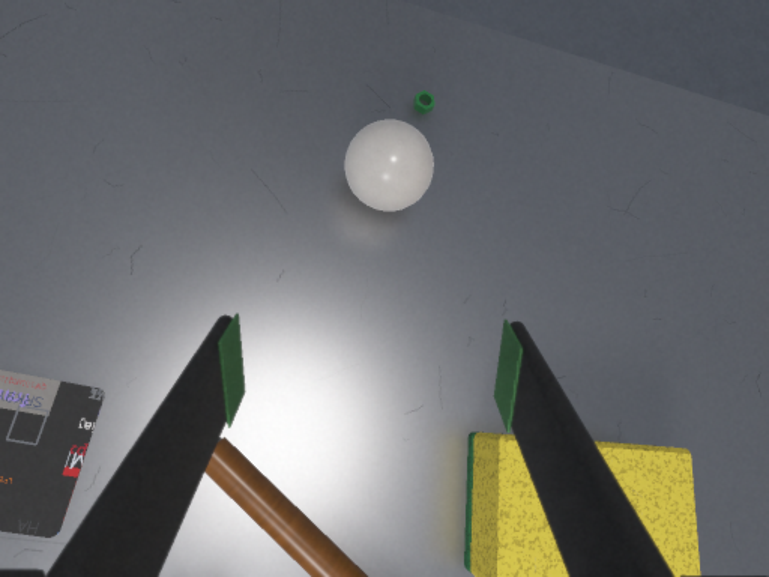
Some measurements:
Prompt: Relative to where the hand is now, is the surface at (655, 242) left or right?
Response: Right, that's it.

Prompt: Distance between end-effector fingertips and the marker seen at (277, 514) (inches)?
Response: The marker seen at (277, 514) is 3.8 inches away.

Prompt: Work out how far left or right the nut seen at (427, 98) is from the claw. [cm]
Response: Approximately 2.8 centimetres to the right.

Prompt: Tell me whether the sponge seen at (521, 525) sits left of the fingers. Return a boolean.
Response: False

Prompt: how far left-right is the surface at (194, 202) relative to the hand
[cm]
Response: 7.9 centimetres to the left, roughly.

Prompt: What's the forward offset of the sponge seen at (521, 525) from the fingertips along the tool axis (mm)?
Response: 24 millimetres from the fingertips.

